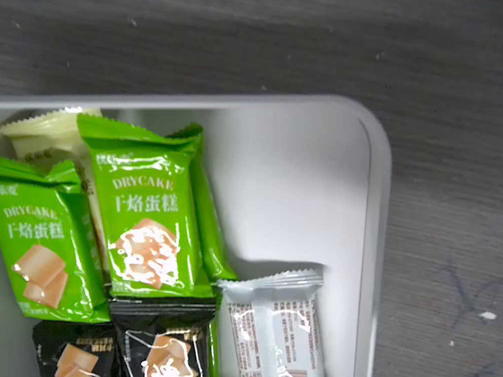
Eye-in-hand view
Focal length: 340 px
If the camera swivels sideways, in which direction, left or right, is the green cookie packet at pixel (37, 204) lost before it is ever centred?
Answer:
right
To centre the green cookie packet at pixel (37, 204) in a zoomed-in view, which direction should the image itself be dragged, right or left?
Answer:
right
